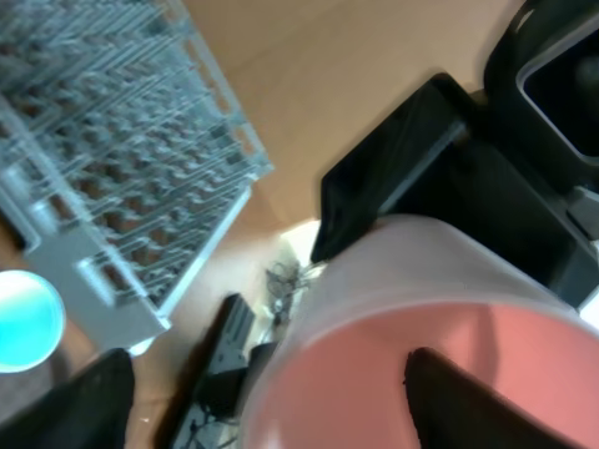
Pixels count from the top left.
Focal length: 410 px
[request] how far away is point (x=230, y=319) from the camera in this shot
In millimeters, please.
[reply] Around 662 millimeters.
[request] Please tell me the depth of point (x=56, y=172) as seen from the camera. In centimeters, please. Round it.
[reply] Around 36 centimeters.
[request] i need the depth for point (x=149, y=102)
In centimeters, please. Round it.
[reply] Around 67 centimeters.
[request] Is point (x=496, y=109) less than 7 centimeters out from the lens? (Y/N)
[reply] N.
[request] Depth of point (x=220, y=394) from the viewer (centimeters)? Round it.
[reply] Around 53 centimeters.
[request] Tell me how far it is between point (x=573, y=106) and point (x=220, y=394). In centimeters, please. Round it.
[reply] Around 51 centimeters.
